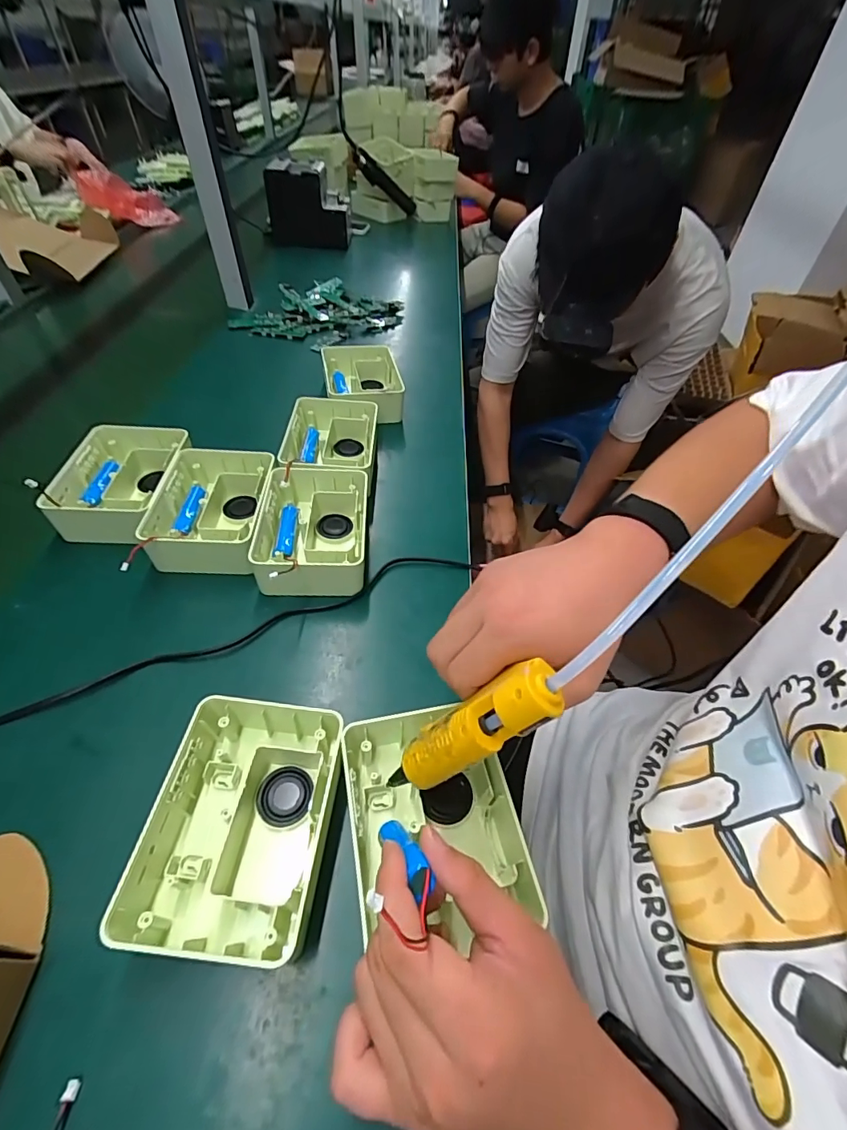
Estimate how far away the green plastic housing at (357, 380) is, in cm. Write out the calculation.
Edges: (325, 384), (404, 384)
Physical size: about 11.5 cm
Size in the image = 404 - 325 = 79 px
Focal length: about 460 px
Distance = focal length * physical size / size in the image = 460 * 11.5 / 79 = 67.0 cm
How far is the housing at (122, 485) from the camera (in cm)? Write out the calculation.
Edges: (139, 426), (73, 543)
Physical size: about 14.5 cm
Size in the image = sqrt((139 - 73)^2 + (543 - 426)^2) = 134 px
Distance = focal length * physical size / size in the image = 460 * 14.5 / 134 = 49.8 cm
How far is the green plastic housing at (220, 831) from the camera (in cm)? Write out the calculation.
Edges: (251, 700), (196, 960)
Physical size: about 17.7 cm
Size in the image = sqrt((251 - 196)^2 + (960 - 700)^2) = 266 px
Distance = focal length * physical size / size in the image = 460 * 17.7 / 266 = 30.6 cm
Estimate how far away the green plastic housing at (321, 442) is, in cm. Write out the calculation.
Edges: (278, 453), (375, 452)
Physical size: about 12.1 cm
Size in the image = sqrt((375 - 278)^2 + (453 - 452)^2) = 97 px
Distance = focal length * physical size / size in the image = 460 * 12.1 / 97 = 57.4 cm
